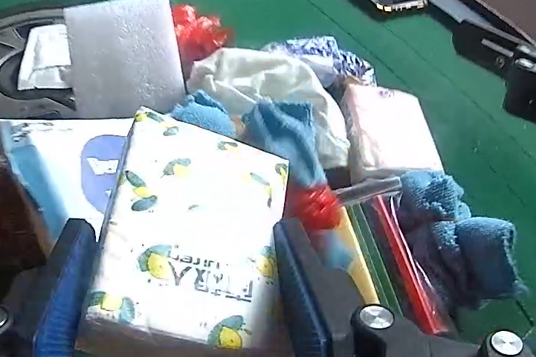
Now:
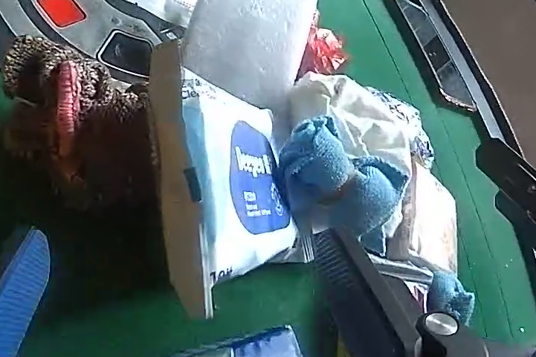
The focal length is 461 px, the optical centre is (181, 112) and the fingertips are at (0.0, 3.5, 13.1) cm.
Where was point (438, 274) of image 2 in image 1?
[407, 175]
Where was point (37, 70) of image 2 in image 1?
out of view
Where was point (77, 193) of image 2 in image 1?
[3, 251]
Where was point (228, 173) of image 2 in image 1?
[80, 183]
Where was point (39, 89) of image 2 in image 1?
out of view
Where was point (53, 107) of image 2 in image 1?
out of view
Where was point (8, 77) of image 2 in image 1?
out of view
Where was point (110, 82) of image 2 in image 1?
out of view
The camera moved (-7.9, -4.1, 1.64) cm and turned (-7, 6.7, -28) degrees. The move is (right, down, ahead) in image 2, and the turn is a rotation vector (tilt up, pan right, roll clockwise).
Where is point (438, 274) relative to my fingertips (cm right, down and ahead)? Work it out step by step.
In image 1: (407, 175)
Lens distortion: too large to triangulate
Depth ~ 22.8 cm
Right of the camera ~ 15.1 cm
Down from the camera ~ 9.5 cm
Offset = (right, down, depth) - fingertips = (15.1, 9.5, 22.8) - (0.0, 3.5, 13.1) = (15.1, 6.0, 9.7) cm
Would the fingertips close on that exact spot? no
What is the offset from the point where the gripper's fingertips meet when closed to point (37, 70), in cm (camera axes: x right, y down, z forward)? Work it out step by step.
In image 1: out of view, so can't triangulate
Depth ~ 16.9 cm
Right of the camera ~ -5.5 cm
Down from the camera ~ -1.6 cm
Offset = (right, down, depth) - fingertips = (-5.5, -1.6, 16.9) - (0.0, 3.5, 13.1) = (-5.5, -5.1, 3.8) cm
Would the fingertips close on that exact spot? no
